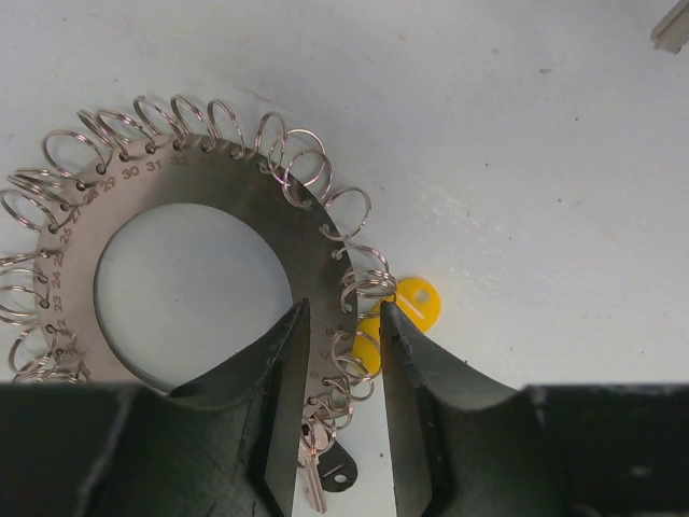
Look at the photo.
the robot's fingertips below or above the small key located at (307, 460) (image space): above
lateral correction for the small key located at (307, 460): 1.7 cm to the left
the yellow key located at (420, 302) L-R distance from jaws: 3.2 cm to the right
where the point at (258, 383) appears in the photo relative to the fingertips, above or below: below
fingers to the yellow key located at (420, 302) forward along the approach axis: 1.7 cm
